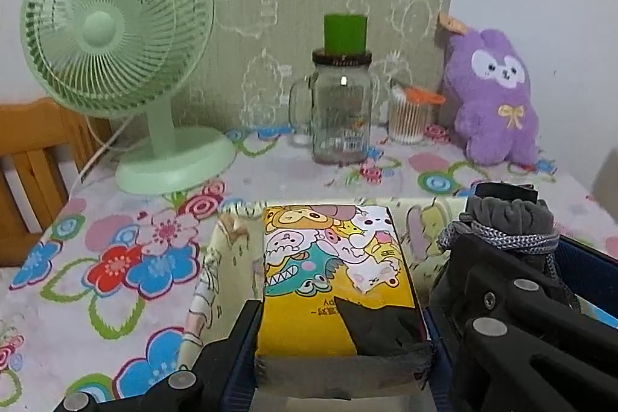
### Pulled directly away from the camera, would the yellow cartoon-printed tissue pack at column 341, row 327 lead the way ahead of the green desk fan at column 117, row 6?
No

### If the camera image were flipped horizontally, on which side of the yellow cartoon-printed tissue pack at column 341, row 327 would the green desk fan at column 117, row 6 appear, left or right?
Right

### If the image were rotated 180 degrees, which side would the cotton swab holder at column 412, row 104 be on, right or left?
Left

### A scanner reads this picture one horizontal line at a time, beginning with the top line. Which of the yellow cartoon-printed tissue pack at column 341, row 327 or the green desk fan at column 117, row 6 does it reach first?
The green desk fan

